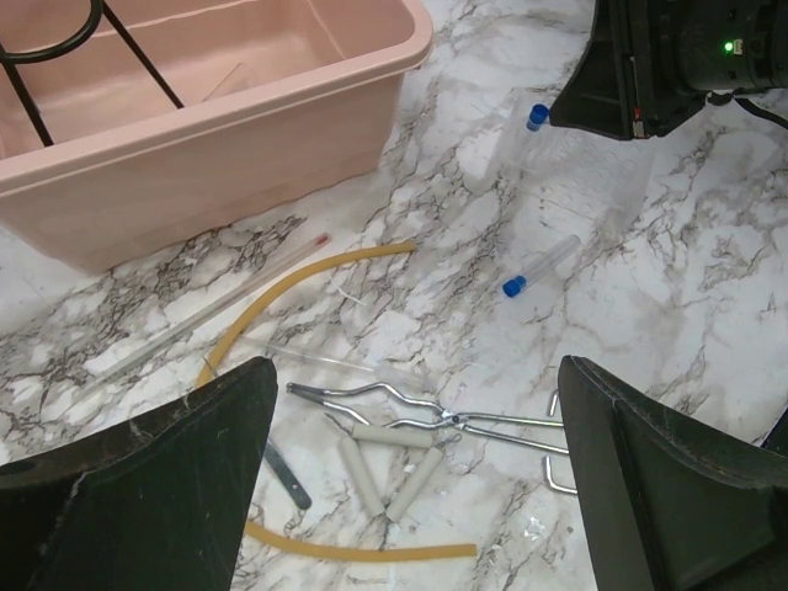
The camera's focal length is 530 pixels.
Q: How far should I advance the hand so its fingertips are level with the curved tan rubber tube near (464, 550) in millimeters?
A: 18 mm
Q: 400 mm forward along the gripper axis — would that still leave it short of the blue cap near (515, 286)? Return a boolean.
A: False
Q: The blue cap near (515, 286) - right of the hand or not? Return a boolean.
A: True
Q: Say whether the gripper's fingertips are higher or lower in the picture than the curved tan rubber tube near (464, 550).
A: Higher
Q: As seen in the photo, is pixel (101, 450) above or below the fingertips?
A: Below
